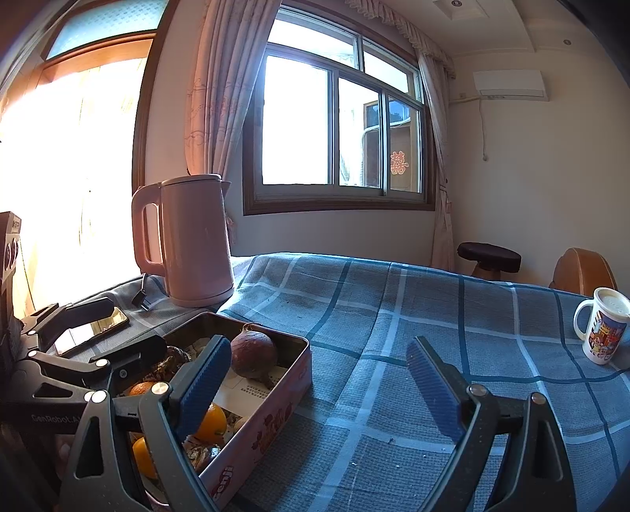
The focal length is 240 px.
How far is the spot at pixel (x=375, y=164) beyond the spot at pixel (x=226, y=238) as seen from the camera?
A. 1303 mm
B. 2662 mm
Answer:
A. 1303 mm
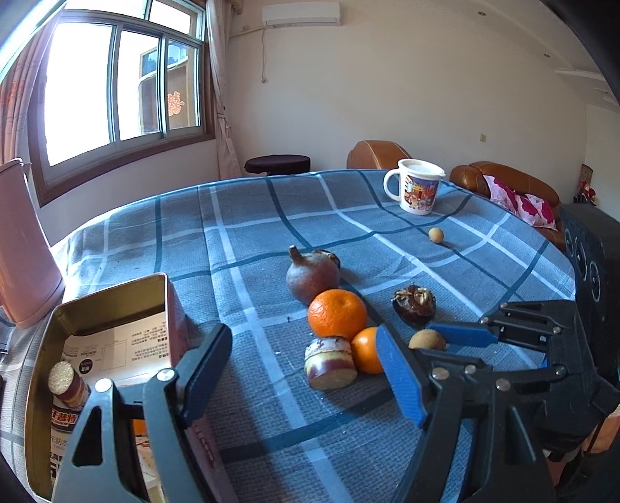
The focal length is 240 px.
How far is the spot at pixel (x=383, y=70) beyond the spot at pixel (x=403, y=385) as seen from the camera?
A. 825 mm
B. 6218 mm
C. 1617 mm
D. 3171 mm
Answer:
C. 1617 mm
